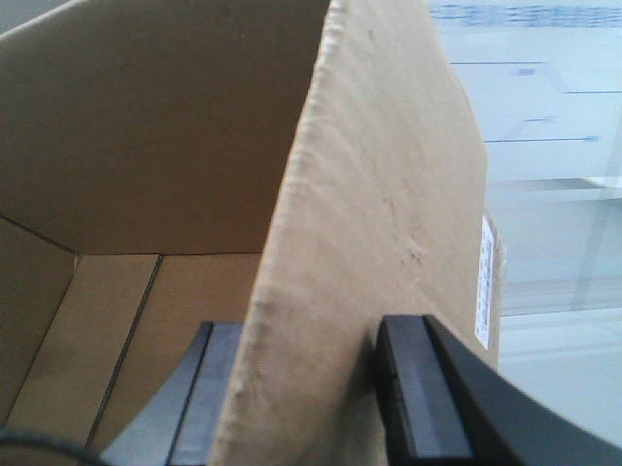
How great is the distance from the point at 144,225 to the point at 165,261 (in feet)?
0.18

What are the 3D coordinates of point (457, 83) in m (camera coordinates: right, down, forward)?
(0.061, -0.055, 0.199)

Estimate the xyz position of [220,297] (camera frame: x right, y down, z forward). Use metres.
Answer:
(-0.076, 0.068, 0.405)

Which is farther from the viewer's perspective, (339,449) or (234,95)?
(234,95)

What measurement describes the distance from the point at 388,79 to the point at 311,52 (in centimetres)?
9.1

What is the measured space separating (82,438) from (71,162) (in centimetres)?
20.5

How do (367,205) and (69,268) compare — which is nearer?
(367,205)

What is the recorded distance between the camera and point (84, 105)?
0.28m

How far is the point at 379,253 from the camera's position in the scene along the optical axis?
11.8 centimetres

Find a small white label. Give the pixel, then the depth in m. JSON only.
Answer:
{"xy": [484, 282], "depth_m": 0.234}

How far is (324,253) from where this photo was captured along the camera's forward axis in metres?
0.09

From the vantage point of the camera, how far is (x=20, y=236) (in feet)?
1.34

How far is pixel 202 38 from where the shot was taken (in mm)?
219

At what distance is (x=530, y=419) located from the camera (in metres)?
0.07

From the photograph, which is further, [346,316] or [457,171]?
[457,171]

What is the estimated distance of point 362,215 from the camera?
0.362 ft

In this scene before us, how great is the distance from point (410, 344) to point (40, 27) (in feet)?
0.77

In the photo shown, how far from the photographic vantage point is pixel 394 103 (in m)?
0.13
